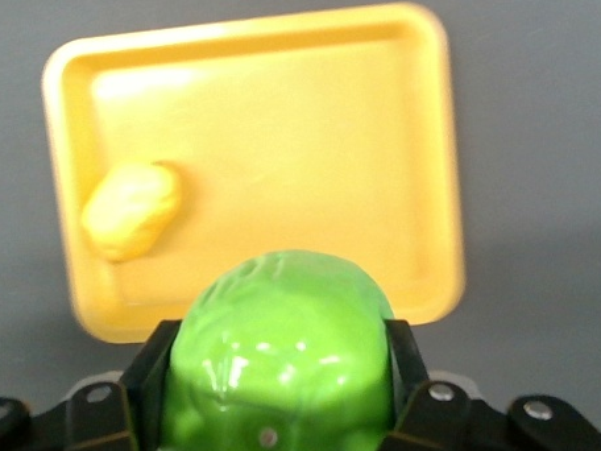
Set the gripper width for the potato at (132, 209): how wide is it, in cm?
The estimated width of the potato at (132, 209) is 6.8 cm.
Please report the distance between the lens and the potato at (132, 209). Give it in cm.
The potato at (132, 209) lies at roughly 41.6 cm from the camera.
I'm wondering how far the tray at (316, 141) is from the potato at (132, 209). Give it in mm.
Going straight from the potato at (132, 209) to the tray at (316, 141) covers 164 mm.
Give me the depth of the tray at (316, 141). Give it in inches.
Seen from the camera, the tray at (316, 141) lies at a depth of 17.6 in.
